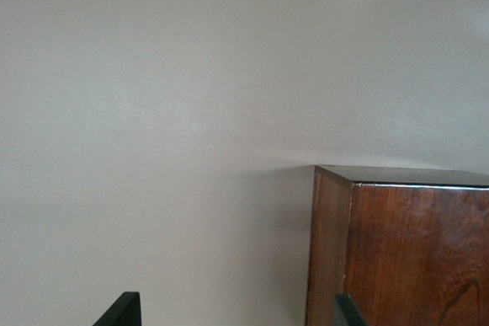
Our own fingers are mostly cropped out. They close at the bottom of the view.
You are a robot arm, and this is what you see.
### In gripper-forward terms, how far away is the block at (423, 244) from the tips, in inches?
approximately 8.7 in

### Quick one: is the block at (423, 244) leftward of the tool tip? Reply YES or NO.
NO

